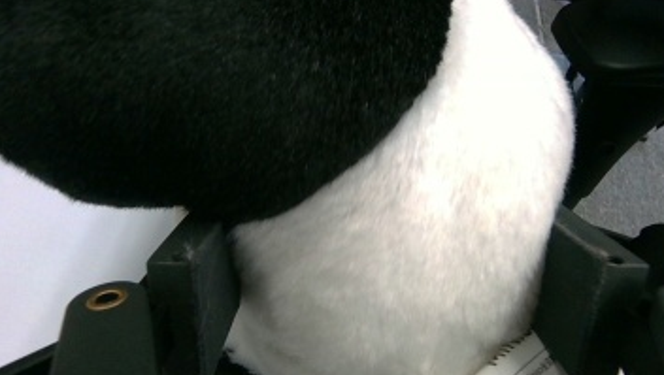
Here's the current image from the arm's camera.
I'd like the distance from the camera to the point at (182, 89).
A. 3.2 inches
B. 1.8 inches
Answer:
A
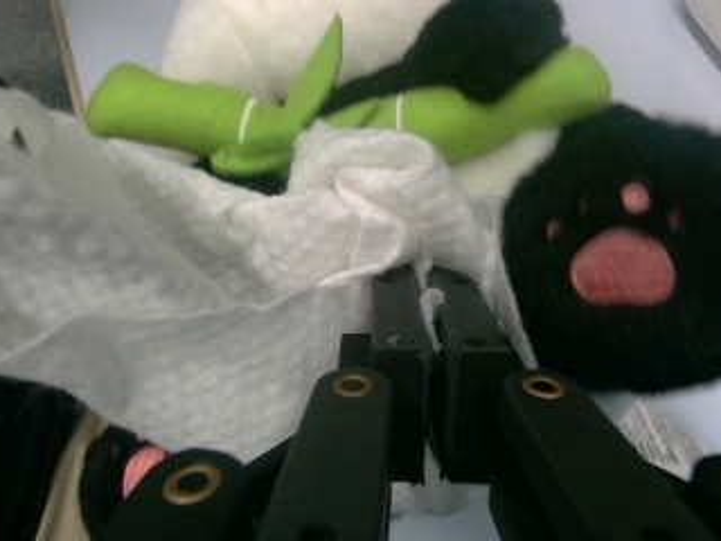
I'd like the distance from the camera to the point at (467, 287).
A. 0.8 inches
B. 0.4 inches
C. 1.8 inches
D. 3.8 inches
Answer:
D
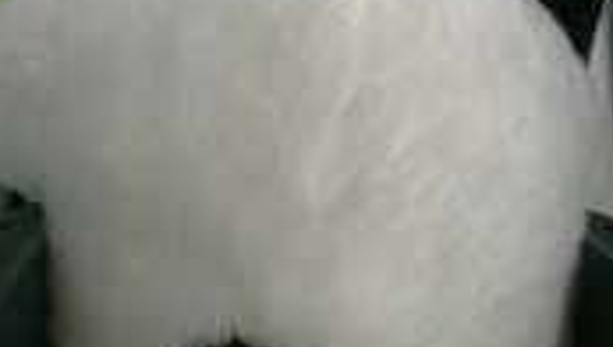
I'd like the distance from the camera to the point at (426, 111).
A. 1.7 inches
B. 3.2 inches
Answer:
B
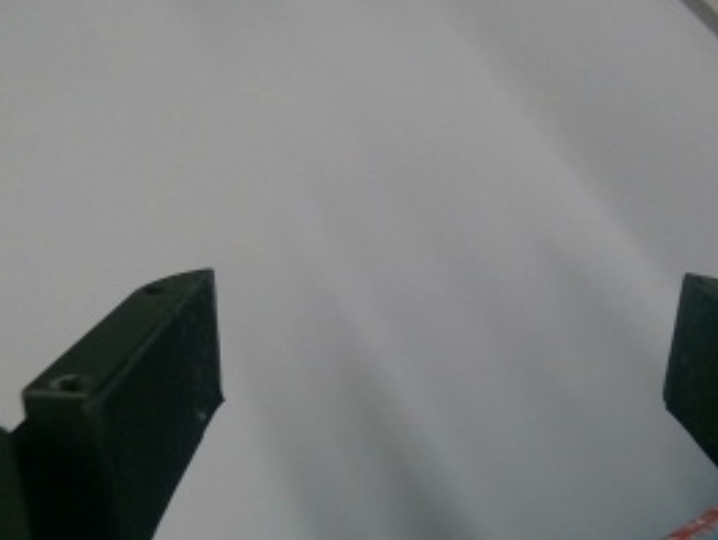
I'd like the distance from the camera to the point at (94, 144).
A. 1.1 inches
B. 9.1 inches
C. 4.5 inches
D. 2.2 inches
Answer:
B
